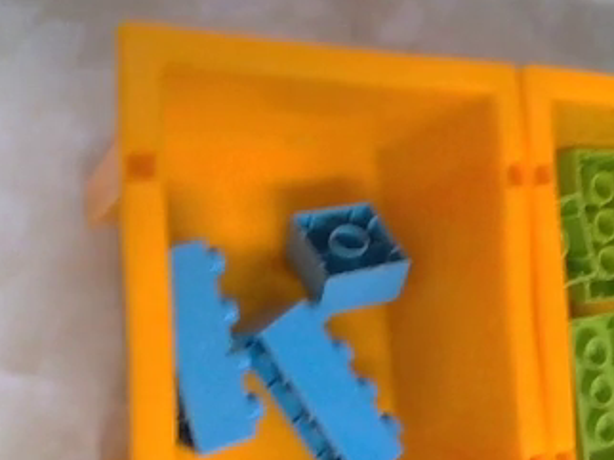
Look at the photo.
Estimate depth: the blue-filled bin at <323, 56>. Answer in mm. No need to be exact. around 206 mm
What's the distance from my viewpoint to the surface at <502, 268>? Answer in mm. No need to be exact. around 221 mm
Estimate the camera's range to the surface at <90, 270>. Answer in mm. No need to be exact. around 252 mm
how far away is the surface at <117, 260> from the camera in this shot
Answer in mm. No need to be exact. around 255 mm
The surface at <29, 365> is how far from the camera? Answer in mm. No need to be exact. around 241 mm
